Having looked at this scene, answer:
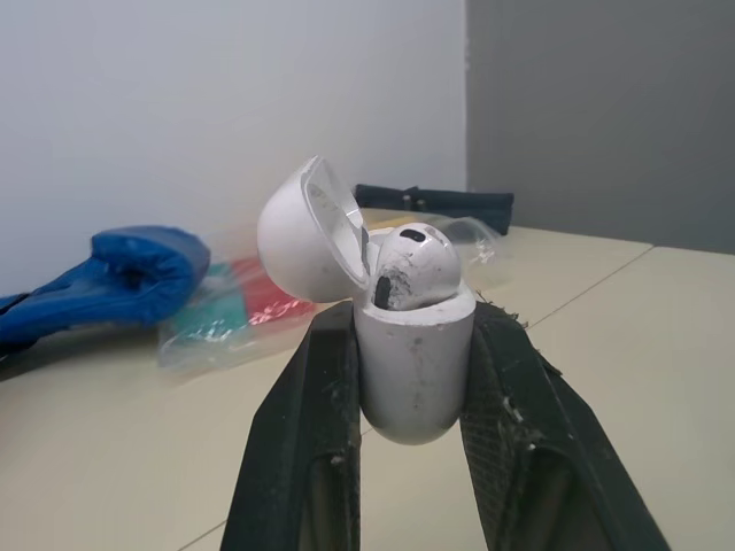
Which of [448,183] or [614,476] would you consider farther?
[448,183]

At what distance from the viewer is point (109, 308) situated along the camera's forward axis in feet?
1.267

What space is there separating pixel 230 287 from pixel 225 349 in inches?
4.38

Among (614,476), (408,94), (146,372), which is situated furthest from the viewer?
(408,94)

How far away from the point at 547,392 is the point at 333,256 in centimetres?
3.7

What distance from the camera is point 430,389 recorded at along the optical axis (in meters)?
0.073

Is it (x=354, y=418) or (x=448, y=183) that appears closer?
(x=354, y=418)

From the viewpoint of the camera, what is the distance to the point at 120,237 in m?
0.392

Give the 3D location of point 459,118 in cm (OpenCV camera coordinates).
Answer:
(18.5, -31.5, 90.5)

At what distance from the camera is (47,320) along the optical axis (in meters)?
0.378

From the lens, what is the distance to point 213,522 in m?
0.226

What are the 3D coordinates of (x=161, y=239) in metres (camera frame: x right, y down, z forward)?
(-0.190, -0.034, 0.416)

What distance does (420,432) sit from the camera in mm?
77

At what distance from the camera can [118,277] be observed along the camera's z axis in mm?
444

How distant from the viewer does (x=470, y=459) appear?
3.01 inches

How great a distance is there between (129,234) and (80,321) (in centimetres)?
8.5

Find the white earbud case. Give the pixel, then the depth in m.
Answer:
(414, 378), 0.072 m

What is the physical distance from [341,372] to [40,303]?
0.415 meters
